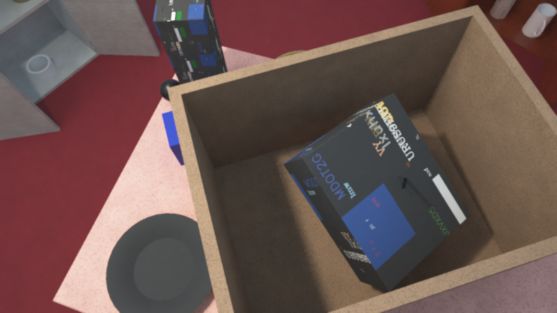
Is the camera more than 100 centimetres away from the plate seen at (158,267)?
No
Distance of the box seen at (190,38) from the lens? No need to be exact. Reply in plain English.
57 centimetres from the camera.
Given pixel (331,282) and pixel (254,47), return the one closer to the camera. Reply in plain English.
Pretty sure it's pixel (331,282).
